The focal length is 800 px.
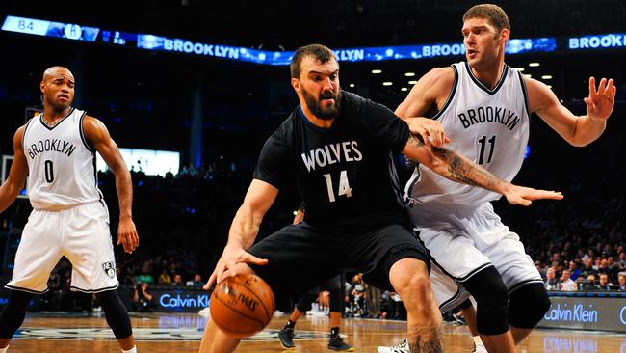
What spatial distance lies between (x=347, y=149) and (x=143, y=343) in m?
5.65

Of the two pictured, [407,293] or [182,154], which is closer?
[407,293]

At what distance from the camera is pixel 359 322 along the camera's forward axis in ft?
54.0

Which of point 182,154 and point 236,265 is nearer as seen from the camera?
point 236,265

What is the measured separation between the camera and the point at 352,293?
20.2 m

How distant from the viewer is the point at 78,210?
627 centimetres

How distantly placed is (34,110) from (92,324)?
13.0 ft

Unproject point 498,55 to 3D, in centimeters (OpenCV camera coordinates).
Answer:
(118, -77, 509)

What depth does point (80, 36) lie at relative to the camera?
90.8 ft

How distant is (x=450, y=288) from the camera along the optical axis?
5.33m

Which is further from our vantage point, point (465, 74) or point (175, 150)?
point (175, 150)

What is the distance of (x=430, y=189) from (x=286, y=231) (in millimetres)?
1007

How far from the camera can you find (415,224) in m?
5.32

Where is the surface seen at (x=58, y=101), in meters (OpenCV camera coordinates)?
(-2.07, -0.61, 6.47)

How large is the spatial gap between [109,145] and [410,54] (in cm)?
2417

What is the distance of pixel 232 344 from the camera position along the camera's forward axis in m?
4.70

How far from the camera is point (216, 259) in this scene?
27125 millimetres

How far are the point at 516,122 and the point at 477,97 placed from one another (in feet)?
1.03

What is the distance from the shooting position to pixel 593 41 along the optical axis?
26797 mm

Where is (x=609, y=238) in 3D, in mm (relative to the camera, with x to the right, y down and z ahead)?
(8066, 1692, 21719)

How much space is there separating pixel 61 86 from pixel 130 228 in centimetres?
128

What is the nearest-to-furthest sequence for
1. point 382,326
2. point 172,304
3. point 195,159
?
point 382,326 → point 172,304 → point 195,159

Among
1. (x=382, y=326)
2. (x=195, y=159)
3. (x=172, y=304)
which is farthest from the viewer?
(x=195, y=159)
